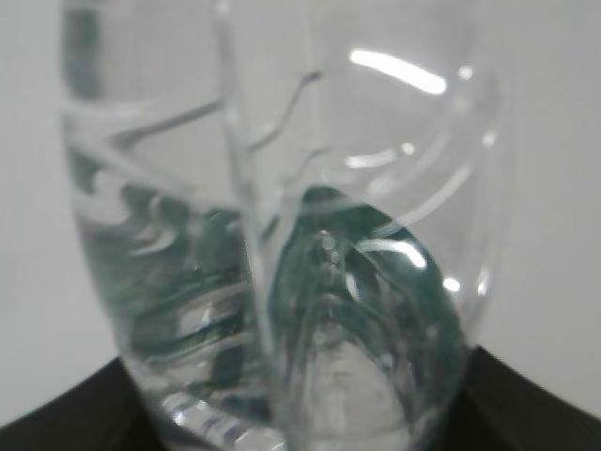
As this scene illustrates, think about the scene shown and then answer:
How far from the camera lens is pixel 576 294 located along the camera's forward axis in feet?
0.745

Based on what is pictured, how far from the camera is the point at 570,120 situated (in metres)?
0.236

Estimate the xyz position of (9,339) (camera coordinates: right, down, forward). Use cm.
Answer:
(-16.7, 7.5, 26.5)

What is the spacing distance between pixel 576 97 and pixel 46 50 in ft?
1.093

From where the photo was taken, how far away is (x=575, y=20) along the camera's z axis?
0.238m

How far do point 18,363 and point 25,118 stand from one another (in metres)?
0.151

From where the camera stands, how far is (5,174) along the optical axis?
0.281 meters

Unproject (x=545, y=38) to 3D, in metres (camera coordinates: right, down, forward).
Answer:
(0.130, -0.090, 0.248)

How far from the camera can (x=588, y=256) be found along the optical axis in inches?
8.93

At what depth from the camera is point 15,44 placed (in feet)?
0.972

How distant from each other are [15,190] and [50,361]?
4.06 inches

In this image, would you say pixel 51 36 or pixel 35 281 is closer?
pixel 35 281

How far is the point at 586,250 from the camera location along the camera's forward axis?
8.95 inches

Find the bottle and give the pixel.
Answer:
[283, 262]

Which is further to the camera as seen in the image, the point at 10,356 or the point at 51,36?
the point at 51,36

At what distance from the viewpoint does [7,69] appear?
11.39 inches
